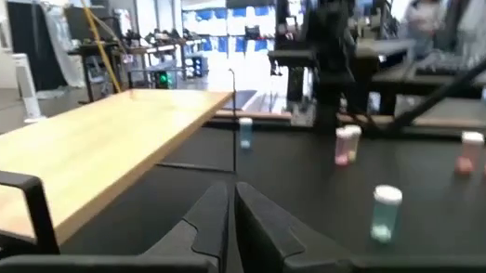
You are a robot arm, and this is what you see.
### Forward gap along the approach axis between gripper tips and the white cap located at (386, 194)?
Roughly 197 millimeters ahead of the tips.

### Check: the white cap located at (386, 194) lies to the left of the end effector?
nope

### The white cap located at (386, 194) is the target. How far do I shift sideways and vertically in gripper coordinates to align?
It's 190 millimeters to the right and 106 millimeters down in the gripper's frame.

